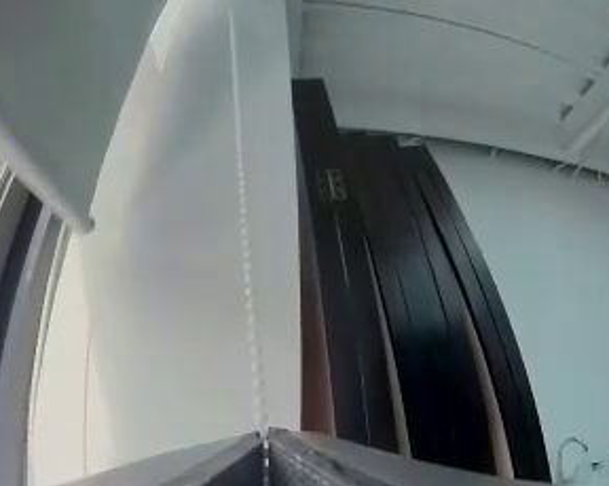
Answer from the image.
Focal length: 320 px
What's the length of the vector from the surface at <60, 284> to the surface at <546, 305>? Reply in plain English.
That's roughly 1999 millimeters.

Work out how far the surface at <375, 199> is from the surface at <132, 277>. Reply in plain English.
Somewhere around 422 millimeters.

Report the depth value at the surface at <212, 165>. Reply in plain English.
The depth is 343 millimeters.

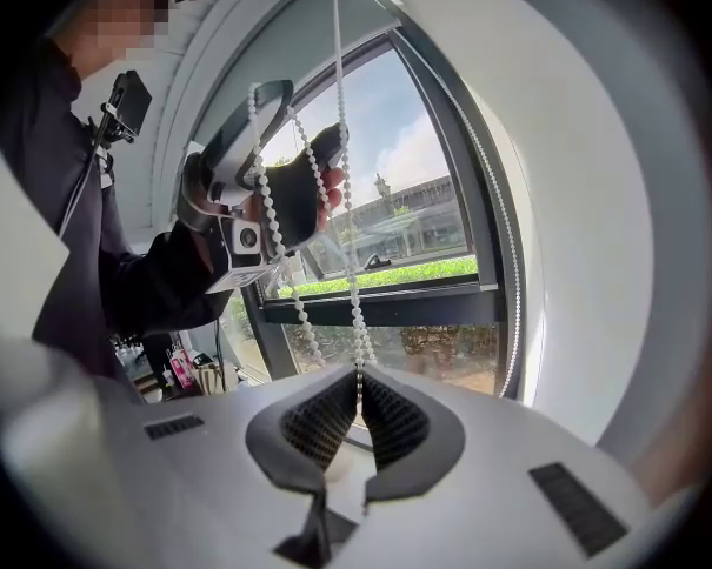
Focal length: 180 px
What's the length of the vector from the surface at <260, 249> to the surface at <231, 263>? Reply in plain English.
That's roughly 35 millimeters.

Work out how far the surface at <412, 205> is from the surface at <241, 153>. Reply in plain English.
Somewhere around 612 millimeters.

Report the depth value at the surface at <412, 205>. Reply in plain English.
The depth is 600 millimeters.

